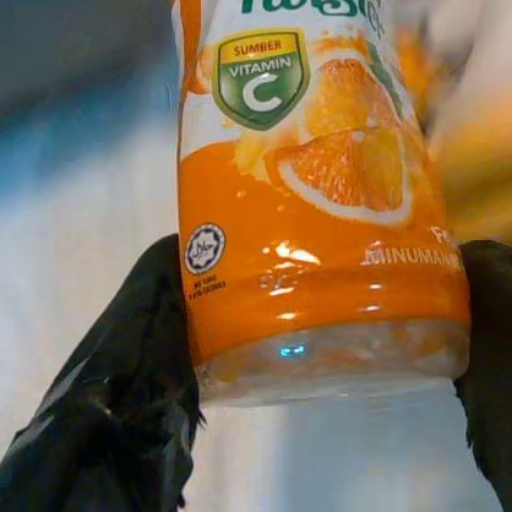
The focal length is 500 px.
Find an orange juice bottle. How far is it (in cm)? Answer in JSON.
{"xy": [326, 288], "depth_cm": 6.9}
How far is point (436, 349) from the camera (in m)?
0.073
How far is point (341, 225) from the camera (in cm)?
7.2
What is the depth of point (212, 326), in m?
0.072
